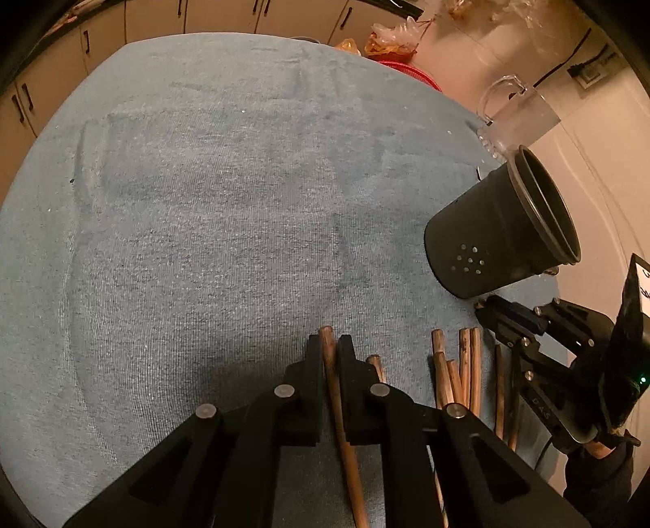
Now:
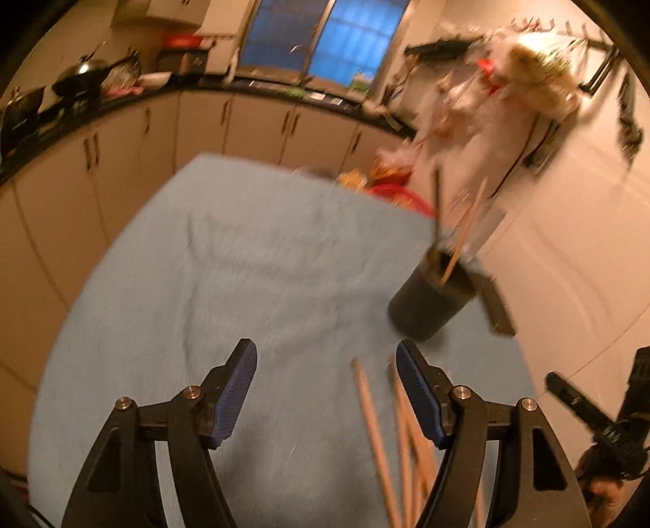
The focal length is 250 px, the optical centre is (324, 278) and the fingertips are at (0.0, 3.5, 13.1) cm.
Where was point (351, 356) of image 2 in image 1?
[370, 351]
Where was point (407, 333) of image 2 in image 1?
[452, 289]
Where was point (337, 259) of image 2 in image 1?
[333, 145]
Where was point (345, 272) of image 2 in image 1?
[349, 170]
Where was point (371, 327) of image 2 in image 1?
[400, 285]
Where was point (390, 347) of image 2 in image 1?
[430, 324]
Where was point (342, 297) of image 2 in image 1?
[348, 221]
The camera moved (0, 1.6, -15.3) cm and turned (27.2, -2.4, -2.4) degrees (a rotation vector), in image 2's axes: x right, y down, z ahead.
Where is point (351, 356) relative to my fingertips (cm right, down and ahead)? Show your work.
Match in image 1: (370, 351)
Lens distortion: small
Corrected for the turn = (370, 351) rotated by (-27.2, 2.4, 2.4) degrees = (391, 520)
Shift in y = 520 - 356 = 164 px
Pixels from centre = 520 - 278 = 242 px
Depth = (focal length * move down - pixels from centre * move ahead) / shift = (250 * 1.6 - 242 * (-15.3)) / 164 = (400 - (-3702.6)) / 164 = 4102.6 / 164 = 25.0 cm
Right of the camera: about 2.8 cm
Down from the camera: about 8.1 cm
Offset = (right, down, depth) - fingertips = (2.8, 8.1, 25.0) - (0.0, 3.5, 13.1) = (2.8, 4.6, 11.9) cm
Between the fingers? no
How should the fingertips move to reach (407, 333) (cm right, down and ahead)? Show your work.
Match in image 1: (452, 289)
Lens distortion: small
Corrected for the turn = (452, 289) rotated by (-27.2, 2.4, 2.4) degrees = (484, 430)
Shift in y = 430 - 333 = 97 px
Pixels from centre = 430 - 278 = 152 px
Depth = (focal length * move down - pixels from centre * move ahead) / shift = (250 * 1.6 - 152 * (-15.3)) / 97 = (400 - (-2325.6)) / 97 = 2725.6 / 97 = 28.1 cm
Right of the camera: about 9.8 cm
Down from the camera: about 6.5 cm
Offset = (right, down, depth) - fingertips = (9.8, 6.5, 28.1) - (0.0, 3.5, 13.1) = (9.8, 3.0, 15.0) cm
Between the fingers? no
